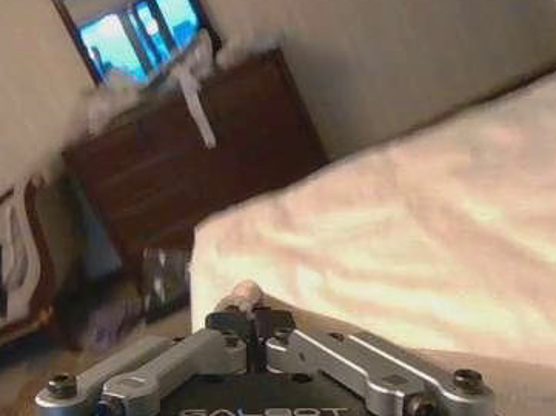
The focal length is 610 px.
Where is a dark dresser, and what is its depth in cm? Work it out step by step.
Location: (150, 174)
Edge pixels: (98, 214), (299, 100)
Apparent size = sqrt((299 - 98)^2 + (214 - 100)^2) = 231 px
Physical size ≈ 113.9 cm
Distance from the camera = focal length * physical size / apparent size = 610 * 113.9 / 231 = 300.8 cm
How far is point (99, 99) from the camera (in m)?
2.988
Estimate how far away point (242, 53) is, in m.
2.935
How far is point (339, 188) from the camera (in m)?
1.388
